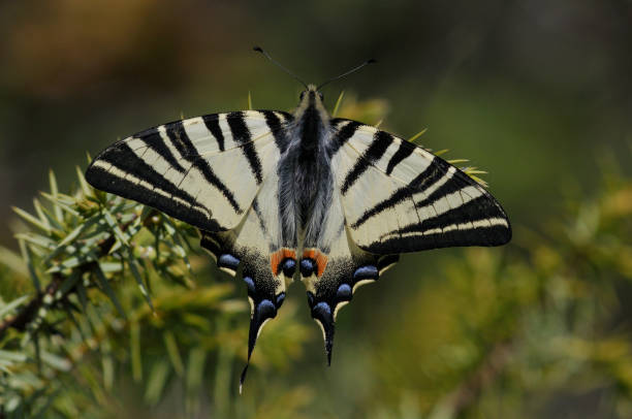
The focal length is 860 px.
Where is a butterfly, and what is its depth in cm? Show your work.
Position in the image: (299, 201)
Endpoints: (89, 167), (510, 232)
Apparent span = sqrt((510 - 89)^2 + (232 - 167)^2) = 426 px
Actual span ≈ 7.0 cm
Depth = focal length * actual span / apparent span = 860 * 7.0 / 426 = 14.1 cm
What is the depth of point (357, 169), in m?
0.148
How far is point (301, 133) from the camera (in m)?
0.153
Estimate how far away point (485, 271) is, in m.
0.150
